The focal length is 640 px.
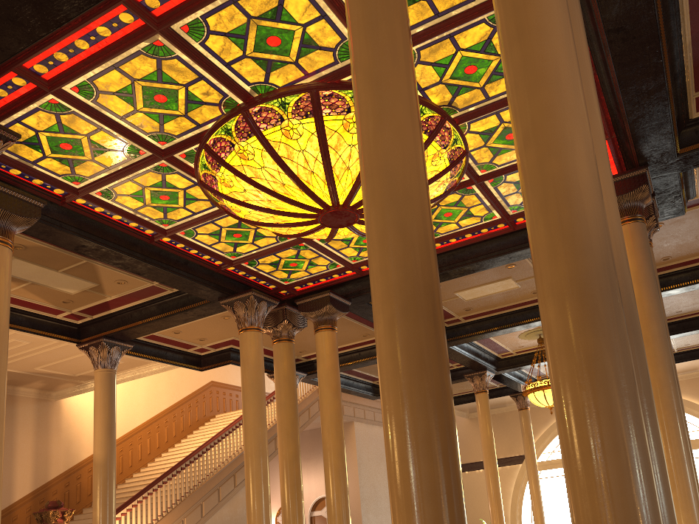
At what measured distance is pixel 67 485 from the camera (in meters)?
15.5

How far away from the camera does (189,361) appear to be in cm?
1362

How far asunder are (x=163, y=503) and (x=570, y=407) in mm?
12365

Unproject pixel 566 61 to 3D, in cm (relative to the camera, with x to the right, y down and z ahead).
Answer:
(98, -90, 306)

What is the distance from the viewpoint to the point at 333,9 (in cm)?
537

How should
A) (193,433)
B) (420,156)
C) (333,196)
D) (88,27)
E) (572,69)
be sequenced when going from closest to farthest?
(572,69)
(420,156)
(88,27)
(333,196)
(193,433)

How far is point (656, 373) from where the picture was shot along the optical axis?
6641mm

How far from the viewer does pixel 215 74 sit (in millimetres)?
5957

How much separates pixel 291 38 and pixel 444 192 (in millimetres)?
2747

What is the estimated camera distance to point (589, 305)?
2582 millimetres

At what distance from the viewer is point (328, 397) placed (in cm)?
970

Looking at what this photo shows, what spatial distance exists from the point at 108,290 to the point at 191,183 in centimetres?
352

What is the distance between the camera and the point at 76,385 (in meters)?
15.7

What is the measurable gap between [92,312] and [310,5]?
24.3 ft

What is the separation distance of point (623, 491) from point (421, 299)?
126 cm

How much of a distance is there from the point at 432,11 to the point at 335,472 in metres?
6.35

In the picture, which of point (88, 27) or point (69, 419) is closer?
point (88, 27)

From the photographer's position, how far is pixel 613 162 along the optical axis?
7.80 m

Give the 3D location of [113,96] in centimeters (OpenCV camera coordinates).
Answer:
(-208, -141, 620)

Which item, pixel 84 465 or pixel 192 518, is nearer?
pixel 192 518

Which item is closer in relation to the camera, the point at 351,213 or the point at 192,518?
the point at 351,213

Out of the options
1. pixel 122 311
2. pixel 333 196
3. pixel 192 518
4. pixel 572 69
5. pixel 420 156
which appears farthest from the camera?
pixel 192 518

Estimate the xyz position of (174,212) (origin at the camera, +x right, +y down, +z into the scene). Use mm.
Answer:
(-2095, -564, 8146)
